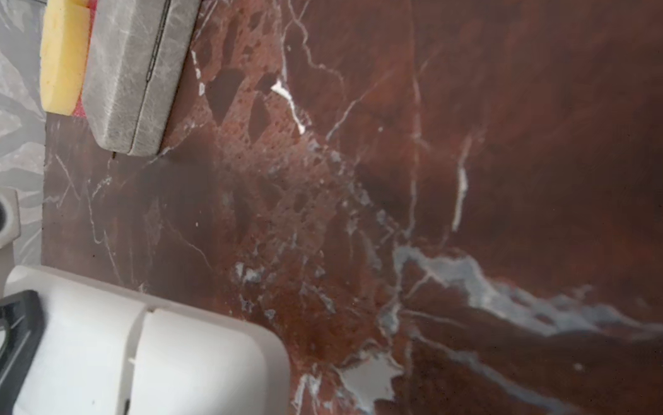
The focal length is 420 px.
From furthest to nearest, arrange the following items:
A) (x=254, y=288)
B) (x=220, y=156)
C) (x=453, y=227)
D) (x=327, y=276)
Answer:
(x=220, y=156) > (x=254, y=288) > (x=327, y=276) > (x=453, y=227)

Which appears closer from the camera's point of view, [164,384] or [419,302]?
[164,384]

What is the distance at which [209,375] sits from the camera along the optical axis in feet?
0.275

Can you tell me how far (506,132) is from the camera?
105mm

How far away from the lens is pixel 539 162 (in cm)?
10.0

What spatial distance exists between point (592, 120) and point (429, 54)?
41mm

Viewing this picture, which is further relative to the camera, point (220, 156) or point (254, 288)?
point (220, 156)

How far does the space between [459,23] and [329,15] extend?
4.7 centimetres

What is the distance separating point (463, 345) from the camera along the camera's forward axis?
0.106 meters

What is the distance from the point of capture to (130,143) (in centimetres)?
22.1

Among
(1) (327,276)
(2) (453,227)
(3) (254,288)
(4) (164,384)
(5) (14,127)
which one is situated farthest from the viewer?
(5) (14,127)

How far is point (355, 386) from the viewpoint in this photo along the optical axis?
0.125 meters

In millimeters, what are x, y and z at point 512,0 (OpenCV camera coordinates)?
(37, -41, 108)

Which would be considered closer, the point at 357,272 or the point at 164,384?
the point at 164,384

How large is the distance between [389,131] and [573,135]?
0.140ft

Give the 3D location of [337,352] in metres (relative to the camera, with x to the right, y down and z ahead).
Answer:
(0.001, 0.042, 0.131)

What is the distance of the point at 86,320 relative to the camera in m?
0.109

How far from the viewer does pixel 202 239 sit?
0.194 metres

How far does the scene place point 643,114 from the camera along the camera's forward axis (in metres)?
0.090

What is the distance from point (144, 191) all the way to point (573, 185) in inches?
8.79

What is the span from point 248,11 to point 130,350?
0.139m

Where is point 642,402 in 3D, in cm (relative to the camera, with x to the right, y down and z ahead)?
(5.1, 3.2, 8.5)

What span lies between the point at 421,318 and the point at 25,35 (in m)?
0.711
